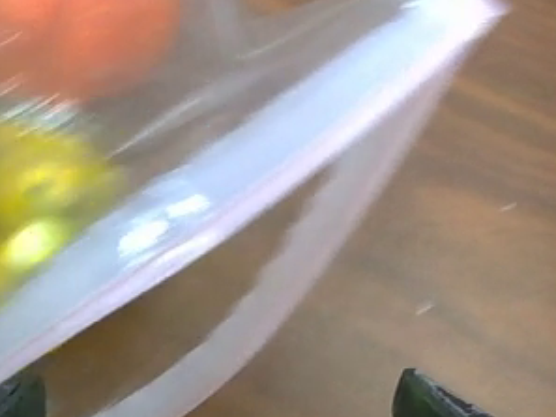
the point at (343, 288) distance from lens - 25.6 centimetres
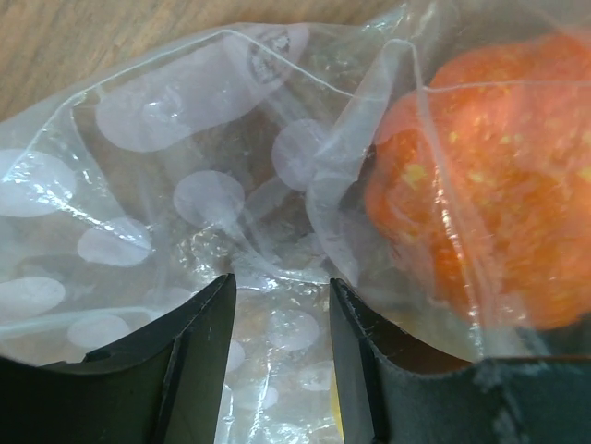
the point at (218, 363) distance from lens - 11.5 centimetres
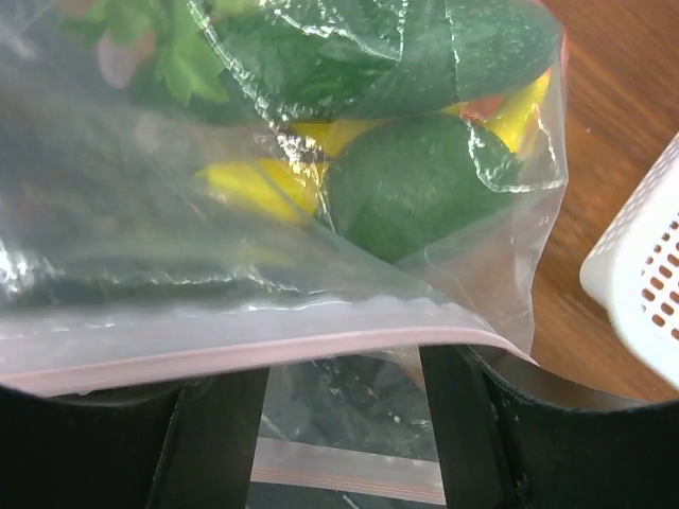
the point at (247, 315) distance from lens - 12.6 centimetres
